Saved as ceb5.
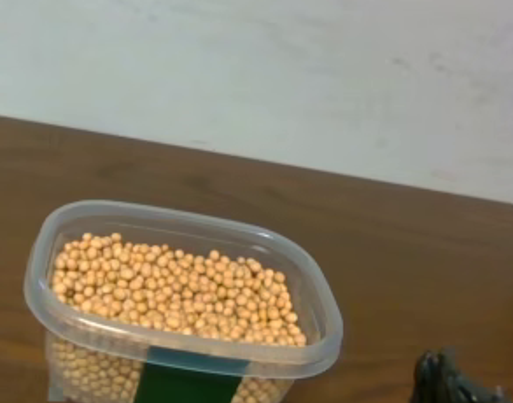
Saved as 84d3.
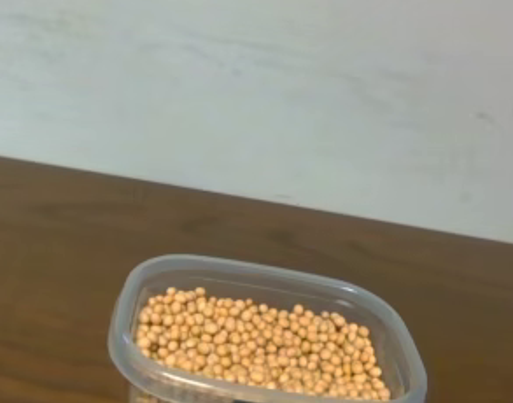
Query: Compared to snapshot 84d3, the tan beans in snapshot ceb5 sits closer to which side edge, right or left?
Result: left
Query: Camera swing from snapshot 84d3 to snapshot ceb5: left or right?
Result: right
